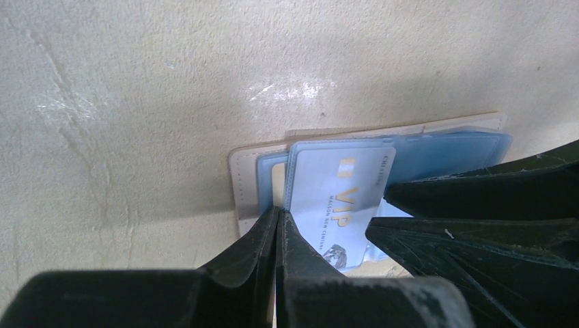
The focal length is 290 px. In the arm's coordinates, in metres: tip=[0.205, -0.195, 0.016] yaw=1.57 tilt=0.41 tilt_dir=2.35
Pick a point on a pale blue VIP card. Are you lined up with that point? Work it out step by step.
Pale blue VIP card: pixel (268, 160)
Where the gripper would land: (273, 202)
Gap right in the image: about -0.002 m
Gap up in the image: about 0.029 m
Image right, in the arm's axes = (cos(yaw), sin(yaw)) = (cos(1.57), sin(1.57)) = (0.001, 1.000)
Image up, in the arm's axes = (-sin(yaw), cos(yaw)) = (-1.000, 0.001)
Move = gap right * image right + gap up * image up = -0.002 * (0.001, 1.000) + 0.029 * (-1.000, 0.001) = (-0.029, -0.002) m
Target = tip + move = (0.205, -0.195) + (-0.029, -0.002) = (0.176, -0.197) m
Distance to move = sqrt((-0.029)^2 + (-0.002)^2) = 0.029 m
Lined up (within 0.02 m)? 0.029 >= 0.02, so no
